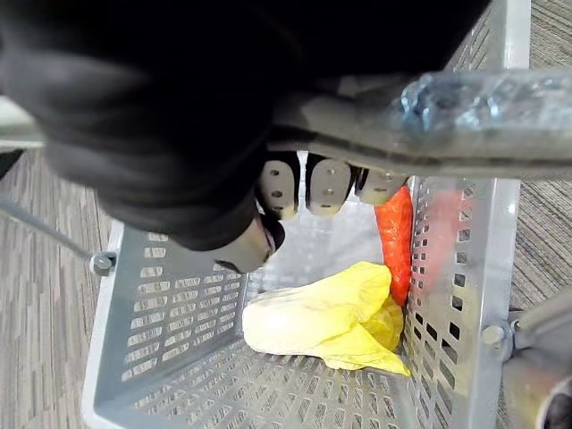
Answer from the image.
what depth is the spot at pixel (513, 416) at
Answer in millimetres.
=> About 85 mm
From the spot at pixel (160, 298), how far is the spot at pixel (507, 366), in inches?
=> About 10 in
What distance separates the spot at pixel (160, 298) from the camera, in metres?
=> About 0.27 m
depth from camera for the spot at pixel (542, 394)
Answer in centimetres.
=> About 7 cm
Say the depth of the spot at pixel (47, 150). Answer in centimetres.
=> About 5 cm
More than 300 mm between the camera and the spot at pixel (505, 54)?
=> Nope
